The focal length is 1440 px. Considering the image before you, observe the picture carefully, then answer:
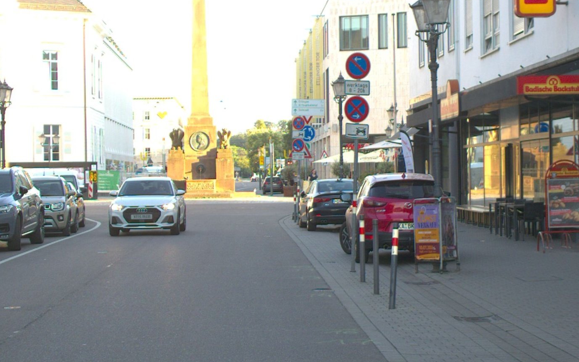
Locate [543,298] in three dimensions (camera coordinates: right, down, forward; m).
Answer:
(3.16, 1.45, 18.04)

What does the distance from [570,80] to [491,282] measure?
22.6ft

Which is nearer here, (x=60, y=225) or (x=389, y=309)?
(x=389, y=309)

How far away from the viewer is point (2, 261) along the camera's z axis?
2606cm

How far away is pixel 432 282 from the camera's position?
2105 centimetres

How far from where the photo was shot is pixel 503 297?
18.3 m

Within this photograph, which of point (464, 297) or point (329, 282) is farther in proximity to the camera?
point (329, 282)

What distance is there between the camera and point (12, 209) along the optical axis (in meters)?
29.4

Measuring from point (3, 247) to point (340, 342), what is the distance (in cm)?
1513

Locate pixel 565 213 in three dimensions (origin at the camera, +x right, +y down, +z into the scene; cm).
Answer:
(507, 60, 2661)

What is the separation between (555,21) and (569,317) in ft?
54.9

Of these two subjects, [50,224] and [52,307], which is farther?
[50,224]

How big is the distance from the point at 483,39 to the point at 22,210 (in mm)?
17547

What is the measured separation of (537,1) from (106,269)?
11060 millimetres

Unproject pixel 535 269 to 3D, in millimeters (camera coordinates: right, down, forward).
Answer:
(3846, 1373, 22570)

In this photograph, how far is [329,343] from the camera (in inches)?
524

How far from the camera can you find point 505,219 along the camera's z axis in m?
33.9

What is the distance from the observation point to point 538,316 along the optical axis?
52.1 ft

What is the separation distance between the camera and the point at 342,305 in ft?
56.1

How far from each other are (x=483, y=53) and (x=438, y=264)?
18.0 metres

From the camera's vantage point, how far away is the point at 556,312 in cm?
1616

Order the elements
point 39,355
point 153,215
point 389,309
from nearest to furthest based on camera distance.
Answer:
1. point 39,355
2. point 389,309
3. point 153,215

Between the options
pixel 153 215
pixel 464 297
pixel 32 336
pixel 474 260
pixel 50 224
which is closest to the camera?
pixel 32 336
